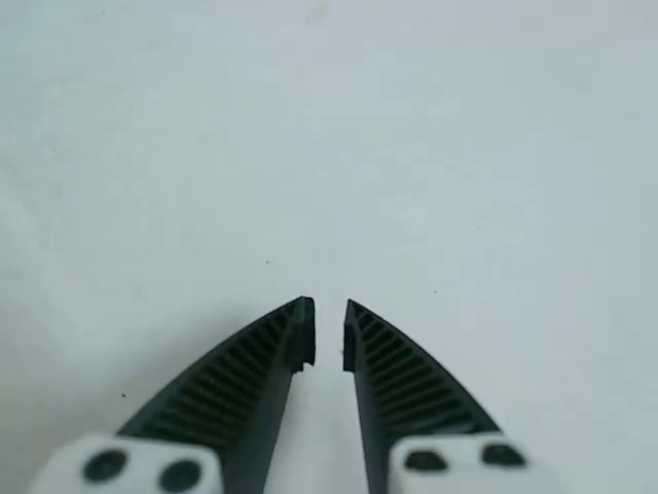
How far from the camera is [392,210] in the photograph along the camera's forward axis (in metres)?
0.17

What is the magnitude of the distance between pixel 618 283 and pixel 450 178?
7.3cm

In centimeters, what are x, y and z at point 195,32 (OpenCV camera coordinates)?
(-5.3, -7.8, 17.0)

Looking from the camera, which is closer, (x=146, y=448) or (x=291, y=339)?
(x=146, y=448)

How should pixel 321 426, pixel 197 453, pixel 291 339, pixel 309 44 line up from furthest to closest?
pixel 309 44 → pixel 321 426 → pixel 291 339 → pixel 197 453

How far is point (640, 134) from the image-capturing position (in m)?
0.19

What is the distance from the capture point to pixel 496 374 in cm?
15.8

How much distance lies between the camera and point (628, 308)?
0.17 metres

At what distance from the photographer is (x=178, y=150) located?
0.16 meters

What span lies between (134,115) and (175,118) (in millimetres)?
14

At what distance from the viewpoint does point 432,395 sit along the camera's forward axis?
0.09 meters

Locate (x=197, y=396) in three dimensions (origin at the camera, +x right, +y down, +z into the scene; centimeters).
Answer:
(-2.8, 3.0, 9.2)

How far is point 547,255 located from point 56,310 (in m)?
0.17

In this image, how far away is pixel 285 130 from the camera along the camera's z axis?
0.17m

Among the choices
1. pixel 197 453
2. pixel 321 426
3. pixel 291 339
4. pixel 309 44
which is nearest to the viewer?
pixel 197 453

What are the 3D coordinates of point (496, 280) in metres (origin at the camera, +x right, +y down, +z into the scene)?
(0.056, 0.012, 0.165)

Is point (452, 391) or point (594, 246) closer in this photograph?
point (452, 391)

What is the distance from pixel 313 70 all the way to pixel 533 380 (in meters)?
0.14

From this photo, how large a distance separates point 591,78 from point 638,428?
5.31 inches

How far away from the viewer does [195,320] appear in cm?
14.9

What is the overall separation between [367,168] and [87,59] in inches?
4.13

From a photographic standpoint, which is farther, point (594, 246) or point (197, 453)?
point (594, 246)

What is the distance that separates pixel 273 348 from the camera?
0.362 feet
